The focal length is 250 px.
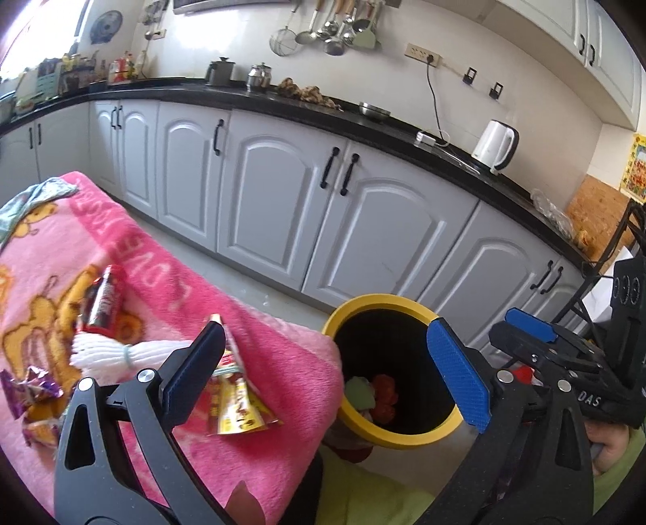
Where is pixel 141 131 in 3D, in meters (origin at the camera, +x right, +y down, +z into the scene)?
(-0.811, -0.563, 0.787)

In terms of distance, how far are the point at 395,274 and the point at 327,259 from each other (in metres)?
0.23

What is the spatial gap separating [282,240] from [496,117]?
112.6 centimetres

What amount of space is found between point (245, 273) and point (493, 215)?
0.97m

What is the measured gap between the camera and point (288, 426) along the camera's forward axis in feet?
0.60

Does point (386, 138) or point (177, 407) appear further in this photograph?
point (386, 138)

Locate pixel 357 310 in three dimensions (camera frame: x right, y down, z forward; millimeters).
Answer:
(58, 90, 408)

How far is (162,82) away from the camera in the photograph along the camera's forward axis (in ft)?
2.82

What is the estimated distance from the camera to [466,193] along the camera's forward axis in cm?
57.8

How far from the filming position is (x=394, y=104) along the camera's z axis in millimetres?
958

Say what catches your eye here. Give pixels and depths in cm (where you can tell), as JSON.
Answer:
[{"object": "red can", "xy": [103, 301]}, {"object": "pink blanket", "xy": [282, 363], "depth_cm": 23.4}, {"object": "yellow-rimmed black bin", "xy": [377, 301], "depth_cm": 42.8}, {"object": "white kettle", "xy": [495, 145], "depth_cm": 74.9}, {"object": "purple wrapper", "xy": [28, 388]}, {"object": "black counter", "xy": [363, 120]}]

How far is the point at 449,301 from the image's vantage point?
2.527 feet

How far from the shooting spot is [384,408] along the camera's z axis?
1.496ft

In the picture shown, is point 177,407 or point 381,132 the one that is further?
point 381,132

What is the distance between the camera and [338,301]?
3.019ft

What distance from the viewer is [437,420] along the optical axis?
31.5 centimetres

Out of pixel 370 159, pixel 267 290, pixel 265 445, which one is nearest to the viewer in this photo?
pixel 265 445

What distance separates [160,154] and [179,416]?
43.59 inches
